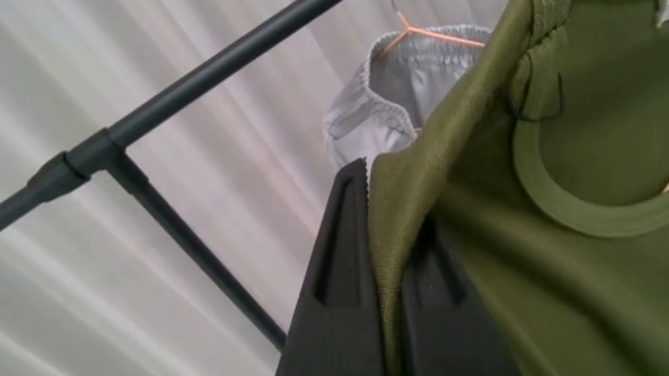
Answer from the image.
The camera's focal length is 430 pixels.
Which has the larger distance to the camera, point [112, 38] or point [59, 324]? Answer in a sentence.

In terms of distance to the camera, between point [112, 38] and point [59, 324] the larger belongs to point [59, 324].

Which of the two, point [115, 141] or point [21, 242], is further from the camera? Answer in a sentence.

Of point [115, 141] and point [21, 242], the one with the larger depth is point [21, 242].

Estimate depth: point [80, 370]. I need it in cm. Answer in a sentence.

Point [80, 370] appears at a camera distance of 110 cm.

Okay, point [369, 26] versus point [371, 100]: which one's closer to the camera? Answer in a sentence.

Comparing point [369, 26] and point [371, 100], the smaller distance from the camera belongs to point [371, 100].

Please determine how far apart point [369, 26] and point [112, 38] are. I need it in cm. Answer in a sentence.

Taking depth into account, point [369, 26] and point [112, 38] are 60 cm apart.

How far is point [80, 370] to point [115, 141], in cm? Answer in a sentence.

A string stretched from point [80, 370] to point [115, 141] would measure 100 cm.

